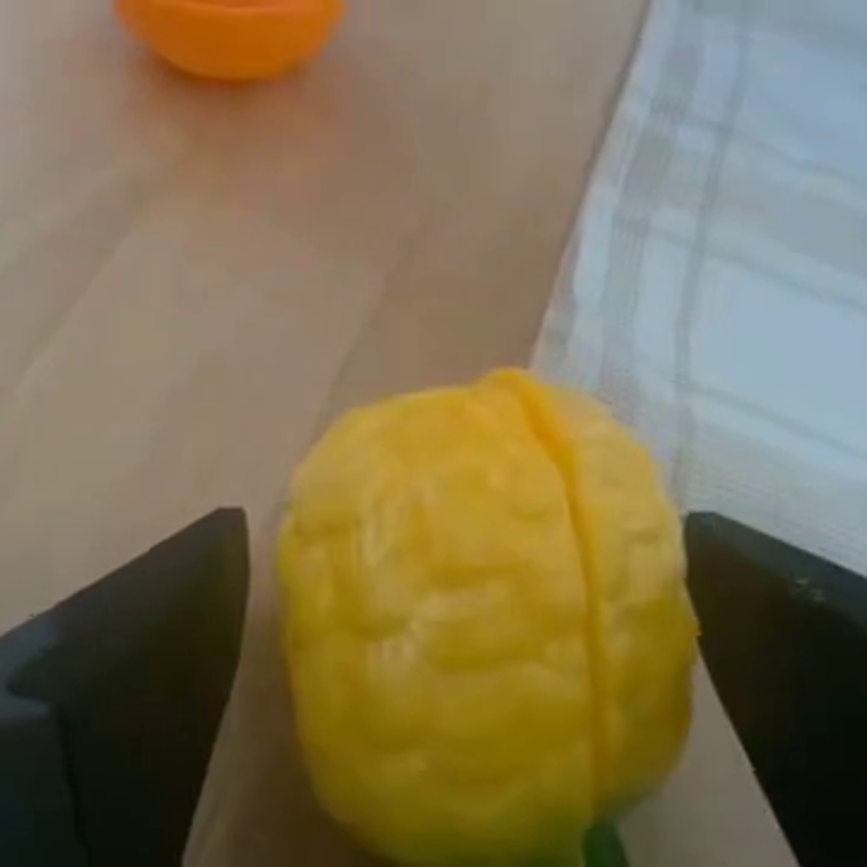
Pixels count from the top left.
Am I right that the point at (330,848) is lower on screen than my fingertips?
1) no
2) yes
2)
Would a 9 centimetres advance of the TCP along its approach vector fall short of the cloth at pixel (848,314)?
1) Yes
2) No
2)
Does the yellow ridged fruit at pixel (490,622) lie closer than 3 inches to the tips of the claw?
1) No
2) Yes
2)
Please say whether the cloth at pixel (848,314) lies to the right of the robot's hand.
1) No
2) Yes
2)
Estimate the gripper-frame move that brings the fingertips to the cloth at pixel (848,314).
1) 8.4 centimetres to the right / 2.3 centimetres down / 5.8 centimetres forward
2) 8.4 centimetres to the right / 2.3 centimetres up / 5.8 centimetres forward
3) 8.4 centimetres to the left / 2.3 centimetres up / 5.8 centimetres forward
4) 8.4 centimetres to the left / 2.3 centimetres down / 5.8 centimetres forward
2)
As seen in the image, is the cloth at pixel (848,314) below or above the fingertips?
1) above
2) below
1)
